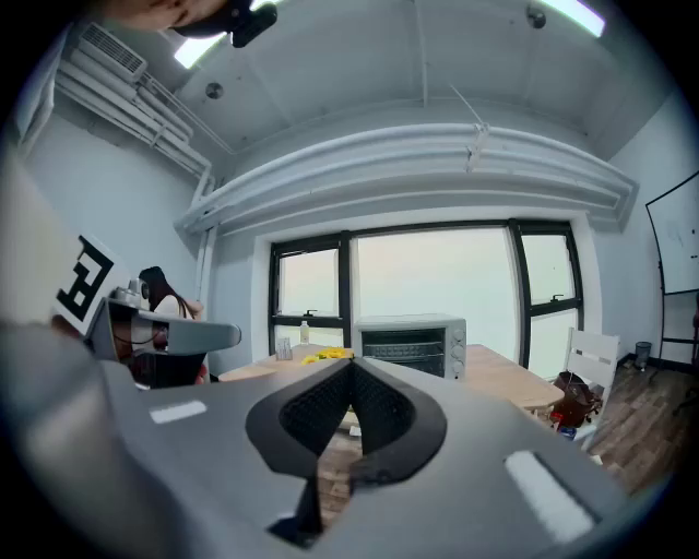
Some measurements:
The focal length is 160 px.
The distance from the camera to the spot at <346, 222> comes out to 141 cm.
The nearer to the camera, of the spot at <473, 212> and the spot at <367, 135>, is the spot at <367, 135>.
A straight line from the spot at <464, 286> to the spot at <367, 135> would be 139 cm long.
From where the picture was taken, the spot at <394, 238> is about 153 cm away.
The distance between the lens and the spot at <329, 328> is 155 cm.
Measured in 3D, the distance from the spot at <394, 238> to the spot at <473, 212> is 75 cm.
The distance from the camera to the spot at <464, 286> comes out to 130 cm.
